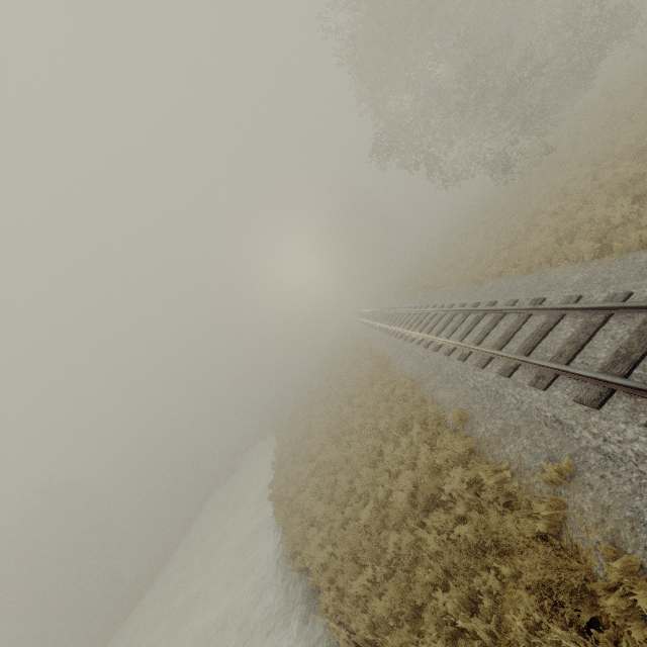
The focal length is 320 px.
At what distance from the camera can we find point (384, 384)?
15.6 m

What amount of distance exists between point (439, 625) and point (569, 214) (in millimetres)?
13377

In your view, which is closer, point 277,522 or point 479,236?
point 277,522

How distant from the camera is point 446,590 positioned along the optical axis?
18.9 feet

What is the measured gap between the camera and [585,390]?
17.7 ft

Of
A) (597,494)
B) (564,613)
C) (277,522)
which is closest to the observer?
(564,613)

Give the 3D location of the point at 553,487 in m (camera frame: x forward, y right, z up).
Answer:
(4.95, 3.52, -2.52)

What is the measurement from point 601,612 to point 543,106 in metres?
24.7

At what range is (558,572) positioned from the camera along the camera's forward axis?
413cm

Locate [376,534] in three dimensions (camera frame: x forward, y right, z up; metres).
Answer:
(7.73, 1.27, -5.04)

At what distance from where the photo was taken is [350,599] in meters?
7.14

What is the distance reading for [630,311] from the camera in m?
5.80

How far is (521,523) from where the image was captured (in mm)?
4965

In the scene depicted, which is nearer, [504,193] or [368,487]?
[368,487]

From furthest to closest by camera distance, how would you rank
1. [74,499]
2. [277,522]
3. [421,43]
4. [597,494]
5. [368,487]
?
[74,499]
[421,43]
[277,522]
[368,487]
[597,494]

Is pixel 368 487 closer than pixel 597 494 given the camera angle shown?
No

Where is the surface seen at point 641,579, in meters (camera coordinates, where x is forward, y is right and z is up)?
(3.47, 3.41, -2.75)
